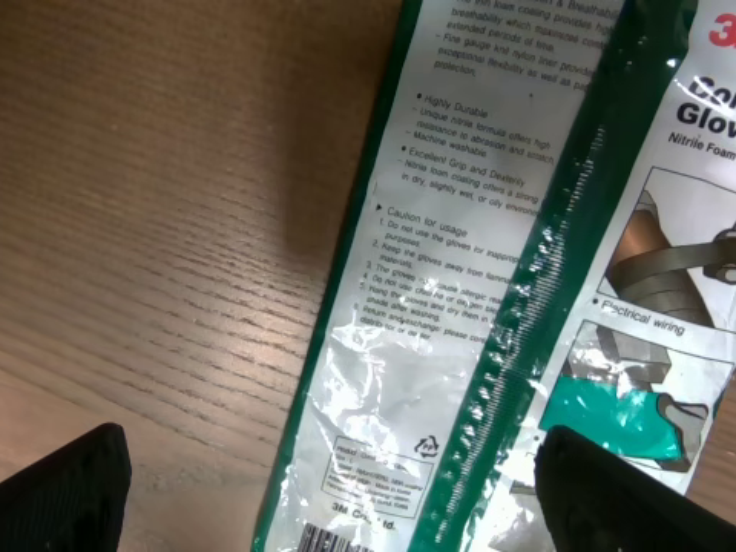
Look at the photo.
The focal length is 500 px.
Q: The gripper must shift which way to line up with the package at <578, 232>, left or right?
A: Right.
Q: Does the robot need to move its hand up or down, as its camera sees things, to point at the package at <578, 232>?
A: Up.
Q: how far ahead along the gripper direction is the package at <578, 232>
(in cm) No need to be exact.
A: Approx. 6 centimeters.
